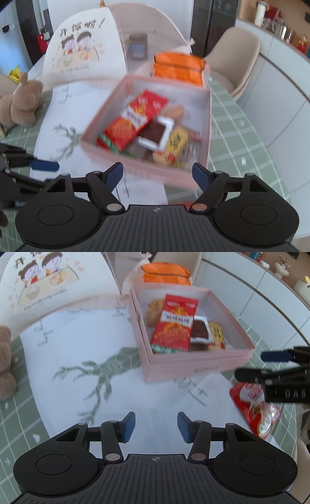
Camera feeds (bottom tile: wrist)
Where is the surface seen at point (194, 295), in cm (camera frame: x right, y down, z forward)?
(9.3, -20.0, 29.6)

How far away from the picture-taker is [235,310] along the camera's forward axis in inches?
35.39

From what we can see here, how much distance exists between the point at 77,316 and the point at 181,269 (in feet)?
1.012

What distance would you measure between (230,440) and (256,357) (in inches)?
12.87

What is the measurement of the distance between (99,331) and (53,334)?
0.110 m

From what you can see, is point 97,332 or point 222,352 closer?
point 222,352

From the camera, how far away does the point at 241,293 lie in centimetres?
77.5

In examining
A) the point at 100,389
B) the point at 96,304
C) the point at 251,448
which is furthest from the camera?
the point at 96,304

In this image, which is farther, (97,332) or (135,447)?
(97,332)

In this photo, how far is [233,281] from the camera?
0.758 metres

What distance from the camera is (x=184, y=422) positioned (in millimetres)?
112

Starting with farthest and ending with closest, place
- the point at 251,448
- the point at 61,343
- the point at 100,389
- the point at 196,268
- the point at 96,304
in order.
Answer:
the point at 196,268
the point at 96,304
the point at 61,343
the point at 100,389
the point at 251,448

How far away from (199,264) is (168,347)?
1.026 meters

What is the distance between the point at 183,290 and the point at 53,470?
1.173 ft

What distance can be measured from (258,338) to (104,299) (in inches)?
17.27

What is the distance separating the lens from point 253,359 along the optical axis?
293 millimetres

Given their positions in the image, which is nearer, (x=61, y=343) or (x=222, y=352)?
(x=222, y=352)

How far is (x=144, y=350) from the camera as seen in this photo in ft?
0.614

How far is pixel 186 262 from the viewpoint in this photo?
32.08 inches

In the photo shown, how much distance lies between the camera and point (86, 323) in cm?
26.9

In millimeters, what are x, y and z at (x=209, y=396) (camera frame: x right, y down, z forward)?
(89, 27, 228)

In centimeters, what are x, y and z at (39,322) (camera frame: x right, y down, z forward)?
(-27.4, -13.9, 24.3)

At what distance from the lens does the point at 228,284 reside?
797 millimetres
